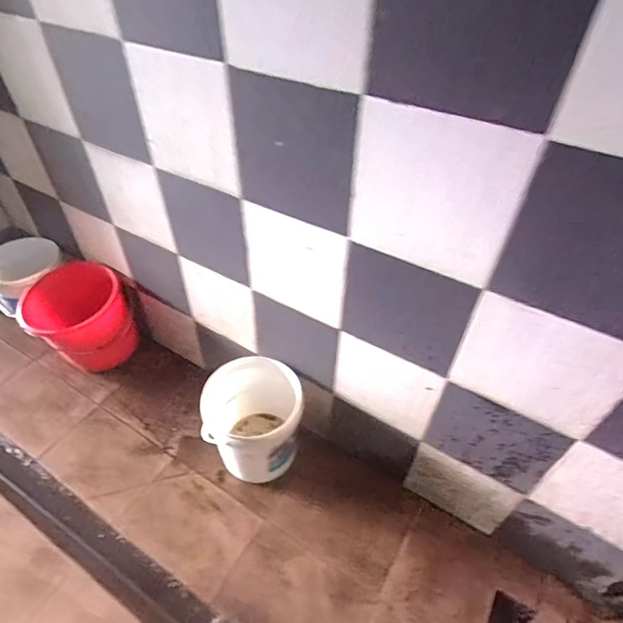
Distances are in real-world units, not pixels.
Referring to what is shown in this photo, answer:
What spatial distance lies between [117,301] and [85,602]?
3.268 ft

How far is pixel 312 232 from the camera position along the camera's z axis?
3.294 feet

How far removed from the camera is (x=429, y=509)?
1418 millimetres

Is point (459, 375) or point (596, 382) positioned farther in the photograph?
point (459, 375)

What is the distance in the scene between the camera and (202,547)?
1330 millimetres

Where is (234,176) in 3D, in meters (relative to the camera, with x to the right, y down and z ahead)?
(-0.182, -0.322, 1.019)

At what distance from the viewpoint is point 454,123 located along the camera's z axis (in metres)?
0.70

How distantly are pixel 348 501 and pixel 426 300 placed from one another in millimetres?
841

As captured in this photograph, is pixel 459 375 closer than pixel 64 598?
Yes

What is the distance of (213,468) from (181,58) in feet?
4.11

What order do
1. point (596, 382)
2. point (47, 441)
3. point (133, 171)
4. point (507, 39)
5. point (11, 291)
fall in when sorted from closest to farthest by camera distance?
point (507, 39) < point (596, 382) < point (133, 171) < point (47, 441) < point (11, 291)

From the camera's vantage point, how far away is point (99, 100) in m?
1.10

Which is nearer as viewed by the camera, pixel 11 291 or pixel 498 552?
pixel 498 552

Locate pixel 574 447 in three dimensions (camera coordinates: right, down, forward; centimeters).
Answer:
(58.8, 30.4, 95.6)

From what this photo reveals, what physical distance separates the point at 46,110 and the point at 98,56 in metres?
0.37

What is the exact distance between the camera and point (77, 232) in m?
1.64

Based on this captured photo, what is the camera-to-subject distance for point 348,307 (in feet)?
3.57

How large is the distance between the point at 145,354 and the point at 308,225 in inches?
43.21

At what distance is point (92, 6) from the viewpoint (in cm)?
90.9

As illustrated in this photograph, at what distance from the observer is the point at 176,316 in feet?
5.54

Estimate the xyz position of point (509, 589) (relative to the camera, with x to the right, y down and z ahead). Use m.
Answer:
(0.580, 0.813, 1.251)

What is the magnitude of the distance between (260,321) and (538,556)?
41.93 inches

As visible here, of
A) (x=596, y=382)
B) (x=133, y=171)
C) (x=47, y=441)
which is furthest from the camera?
(x=47, y=441)
